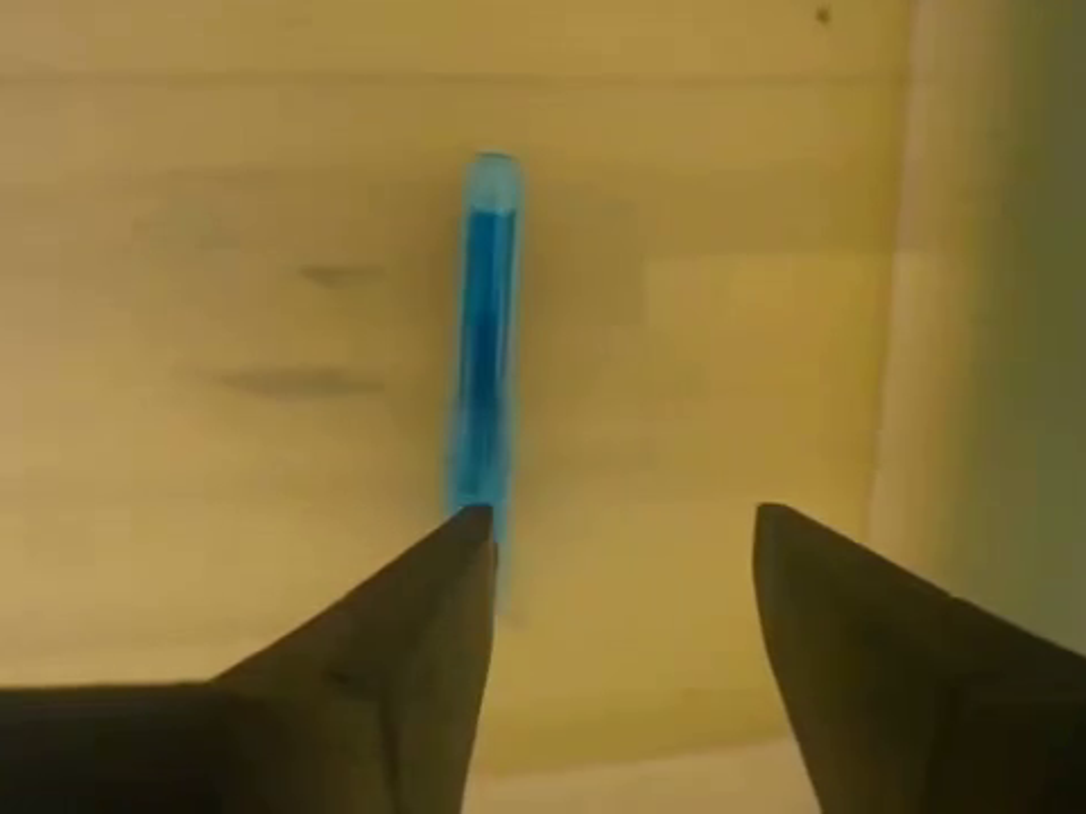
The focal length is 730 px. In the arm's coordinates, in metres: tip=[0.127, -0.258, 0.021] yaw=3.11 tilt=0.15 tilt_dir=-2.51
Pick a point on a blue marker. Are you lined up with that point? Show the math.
Blue marker: pixel (478, 478)
Going straight down, the gripper lands at: (589, 457)
Gap right in the picture ≈ -0.022 m
Gap up in the picture ≈ -0.003 m
Picture right, in the arm's axes = (cos(yaw), sin(yaw)) = (cos(3.11), sin(3.11)) = (-1.000, 0.032)
Picture up, in the arm's axes = (-sin(yaw), cos(yaw)) = (-0.032, -1.000)
Move = gap right × picture right + gap up × picture up = -0.022 × (-1.000, 0.032) + (-0.003) × (-0.032, -1.000) = (0.022, 0.002) m
New position = tip + move = (0.127, -0.258) + (0.022, 0.002) = (0.149, -0.256) m
Distance to move = √(0.022² + 0.002²) = 0.022 m
Lined up (within 0.02 m)? 0.022 ≥ 0.02, so no
